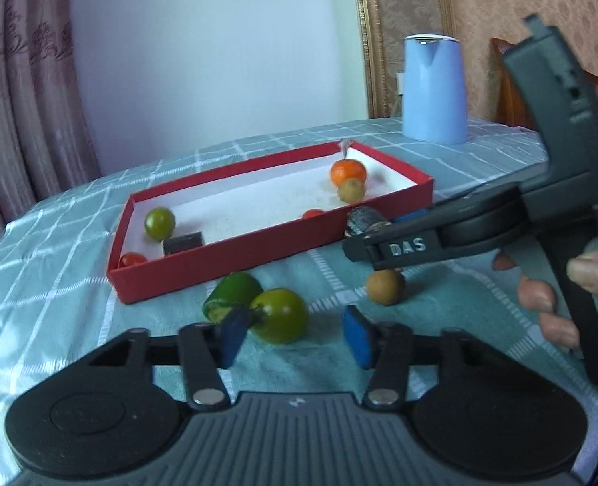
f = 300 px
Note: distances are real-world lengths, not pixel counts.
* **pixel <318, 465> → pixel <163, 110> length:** 1308 mm.
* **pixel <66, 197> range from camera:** 508 mm.
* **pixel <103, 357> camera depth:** 72 mm.
